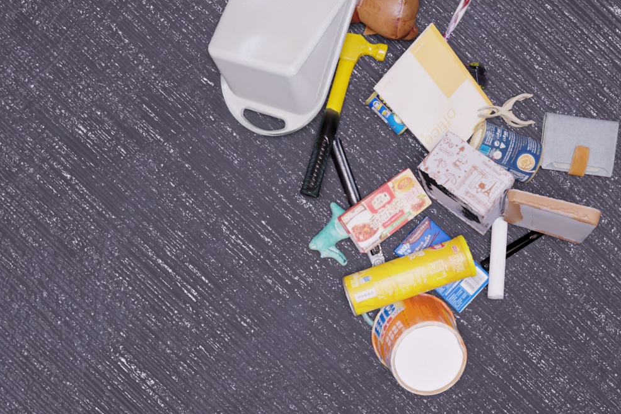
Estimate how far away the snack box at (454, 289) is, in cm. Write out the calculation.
Opposite edges: (409, 233), (476, 296)
Actual span across the line of sight ≈ 16.0 cm
Span in the image = √((476 − 409)² + (296 − 233)²) = 92 px
Focal length ≈ 580 px
Distance = focal length × actual span / span in the image = 580 × 16.0 / 92 = 100.9 cm
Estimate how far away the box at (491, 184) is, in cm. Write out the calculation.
Opposite edges: (423, 159), (581, 242)
Actual span across the line of sight ≈ 28.1 cm
Span in the image = √((581 − 423)² + (242 − 159)²) = 178 px
Distance = focal length × actual span / span in the image = 580 × 28.1 / 178 = 91.6 cm
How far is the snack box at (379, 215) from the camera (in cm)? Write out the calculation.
Opposite edges: (349, 236), (421, 185)
Actual span across the line of sight ≈ 15.0 cm
Span in the image = √((421 − 349)² + (236 − 185)²) = 88 px
Distance = focal length × actual span / span in the image = 580 × 15.0 / 88 = 98.9 cm
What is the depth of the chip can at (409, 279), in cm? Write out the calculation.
Opposite edges: (347, 297), (471, 253)
Actual span across the line of sight ≈ 21.8 cm
Span in the image = √((471 − 347)² + (297 − 253)²) = 132 px
Distance = focal length × actual span / span in the image = 580 × 21.8 / 132 = 95.8 cm
